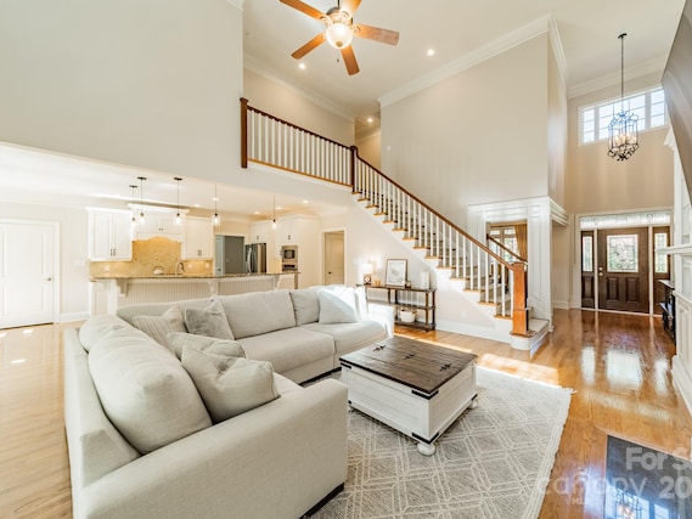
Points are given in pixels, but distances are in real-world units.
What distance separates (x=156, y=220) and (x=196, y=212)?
1051 millimetres

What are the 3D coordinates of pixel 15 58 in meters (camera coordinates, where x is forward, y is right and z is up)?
(3.03, -3.23, 1.97)

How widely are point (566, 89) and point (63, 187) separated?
10.5m

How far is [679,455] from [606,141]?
22.5 feet

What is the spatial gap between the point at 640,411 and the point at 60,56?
6.51 m

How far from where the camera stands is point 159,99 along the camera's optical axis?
3.85 metres

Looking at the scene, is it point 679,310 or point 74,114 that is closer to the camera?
point 679,310

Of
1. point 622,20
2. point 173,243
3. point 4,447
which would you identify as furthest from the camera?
point 173,243

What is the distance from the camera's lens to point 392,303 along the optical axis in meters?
5.65

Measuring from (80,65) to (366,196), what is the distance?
465cm

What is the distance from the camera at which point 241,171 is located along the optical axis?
4.64m

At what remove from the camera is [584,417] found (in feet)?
7.23

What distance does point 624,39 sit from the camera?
4856mm

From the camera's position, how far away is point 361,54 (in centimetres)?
569

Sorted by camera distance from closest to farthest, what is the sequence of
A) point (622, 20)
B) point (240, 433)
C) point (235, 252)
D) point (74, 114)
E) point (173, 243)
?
point (240, 433) → point (74, 114) → point (622, 20) → point (173, 243) → point (235, 252)

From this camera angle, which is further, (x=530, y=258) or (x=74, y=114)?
(x=530, y=258)

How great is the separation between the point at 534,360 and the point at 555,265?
4.37 meters

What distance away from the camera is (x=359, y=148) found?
30.9 feet

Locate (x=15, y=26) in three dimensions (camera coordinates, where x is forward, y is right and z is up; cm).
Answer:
(304, -324, 231)

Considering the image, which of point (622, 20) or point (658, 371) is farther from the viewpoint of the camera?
point (622, 20)

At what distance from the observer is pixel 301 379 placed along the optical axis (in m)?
2.78

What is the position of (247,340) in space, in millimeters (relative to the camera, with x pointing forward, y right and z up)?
(2861, -942, -791)

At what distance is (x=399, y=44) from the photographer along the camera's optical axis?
5.35 meters
